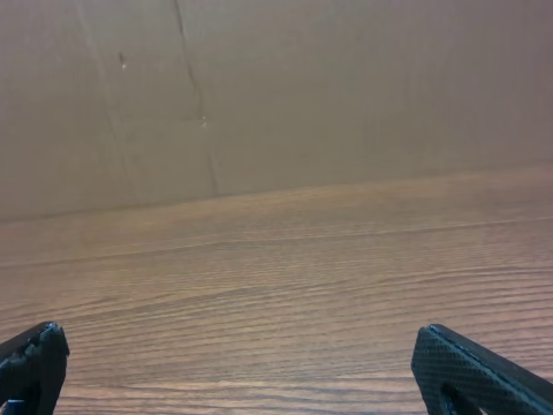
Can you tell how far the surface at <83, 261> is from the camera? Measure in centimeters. 50.1
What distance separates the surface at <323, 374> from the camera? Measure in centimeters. 30.3
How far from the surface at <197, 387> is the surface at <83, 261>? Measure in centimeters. 29.7
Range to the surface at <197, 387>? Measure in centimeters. 30.1
